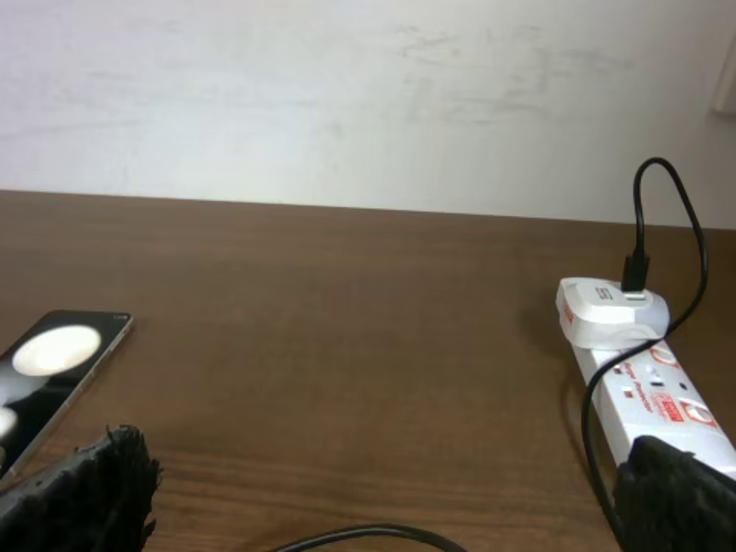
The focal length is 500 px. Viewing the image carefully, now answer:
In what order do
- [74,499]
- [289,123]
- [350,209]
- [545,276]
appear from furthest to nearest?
[350,209] → [289,123] → [545,276] → [74,499]

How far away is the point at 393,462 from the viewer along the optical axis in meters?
0.296

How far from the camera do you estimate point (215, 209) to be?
61.8 centimetres

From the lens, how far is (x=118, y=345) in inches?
15.32

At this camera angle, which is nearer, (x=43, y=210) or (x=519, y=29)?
(x=519, y=29)

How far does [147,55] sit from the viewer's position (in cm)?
55.8

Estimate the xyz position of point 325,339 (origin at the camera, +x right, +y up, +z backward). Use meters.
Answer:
(-0.033, -0.051, -0.398)

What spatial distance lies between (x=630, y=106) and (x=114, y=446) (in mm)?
600

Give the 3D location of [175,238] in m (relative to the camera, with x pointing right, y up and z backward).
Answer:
(-0.208, 0.041, -0.550)

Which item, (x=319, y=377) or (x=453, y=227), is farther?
(x=453, y=227)

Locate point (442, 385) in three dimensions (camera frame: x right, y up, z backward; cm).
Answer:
(5.3, -7.8, -35.2)

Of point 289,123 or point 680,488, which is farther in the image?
point 289,123

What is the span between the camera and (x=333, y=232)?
0.567 meters

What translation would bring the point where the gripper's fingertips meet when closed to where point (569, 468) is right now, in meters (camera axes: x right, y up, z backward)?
(0.116, -0.081, -0.196)

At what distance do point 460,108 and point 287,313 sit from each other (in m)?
0.307

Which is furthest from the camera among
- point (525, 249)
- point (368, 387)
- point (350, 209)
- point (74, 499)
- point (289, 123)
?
point (350, 209)

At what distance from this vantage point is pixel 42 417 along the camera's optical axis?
31.8cm

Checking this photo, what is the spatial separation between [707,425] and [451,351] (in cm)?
17.2

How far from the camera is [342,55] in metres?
0.538

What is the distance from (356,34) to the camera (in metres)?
0.526

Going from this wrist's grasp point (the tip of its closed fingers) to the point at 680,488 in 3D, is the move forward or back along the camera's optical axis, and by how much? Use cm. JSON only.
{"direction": "back", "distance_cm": 2.0}

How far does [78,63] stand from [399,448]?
1.817 feet

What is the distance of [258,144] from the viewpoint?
0.597 meters

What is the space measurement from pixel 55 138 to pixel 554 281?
23.73 inches

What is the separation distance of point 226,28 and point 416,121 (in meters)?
0.227

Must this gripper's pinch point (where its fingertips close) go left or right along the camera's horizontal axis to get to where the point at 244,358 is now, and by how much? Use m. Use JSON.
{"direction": "left", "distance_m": 0.096}

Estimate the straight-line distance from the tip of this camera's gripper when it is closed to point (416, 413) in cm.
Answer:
24.2
